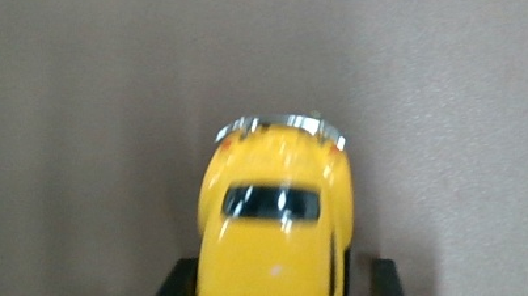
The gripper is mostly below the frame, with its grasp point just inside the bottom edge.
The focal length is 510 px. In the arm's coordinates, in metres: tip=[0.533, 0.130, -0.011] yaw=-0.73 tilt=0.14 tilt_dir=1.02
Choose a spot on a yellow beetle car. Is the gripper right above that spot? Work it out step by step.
Yellow beetle car: pixel (277, 194)
Going straight down, the gripper lands at: (285, 284)
Error right in the image ~ 0.003 m
Error up in the image ~ 0.036 m
Image right, in the arm's axes = (cos(yaw), sin(yaw)) = (cos(-0.73), sin(-0.73)) = (0.745, -0.667)
Image up, in the arm's axes = (-sin(yaw), cos(yaw)) = (0.667, 0.745)
Move = error right * image right + error up * image up = 0.003 * (0.745, -0.667) + 0.036 * (0.667, 0.745) = (0.026, 0.025) m
Target = tip + move = (0.533, 0.130) + (0.026, 0.025) = (0.559, 0.155) m
Distance to move = sqrt(0.026**2 + 0.025**2) = 0.036 m
Lined up (within 0.02 m)? 0.036 >= 0.02, so no
